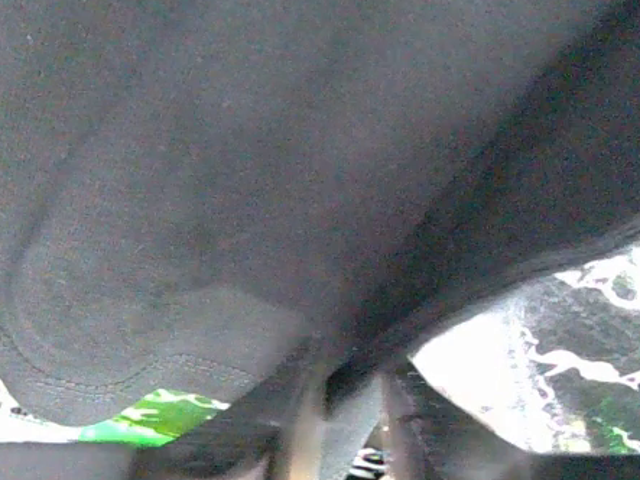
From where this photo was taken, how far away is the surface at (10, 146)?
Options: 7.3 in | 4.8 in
4.8 in

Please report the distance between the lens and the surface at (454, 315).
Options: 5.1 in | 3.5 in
5.1 in

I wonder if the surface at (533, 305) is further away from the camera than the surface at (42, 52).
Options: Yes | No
Yes

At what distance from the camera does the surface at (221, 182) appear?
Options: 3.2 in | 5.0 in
5.0 in

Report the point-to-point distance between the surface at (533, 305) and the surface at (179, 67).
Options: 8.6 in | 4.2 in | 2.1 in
4.2 in

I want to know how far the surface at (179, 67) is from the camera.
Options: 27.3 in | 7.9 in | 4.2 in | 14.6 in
4.2 in

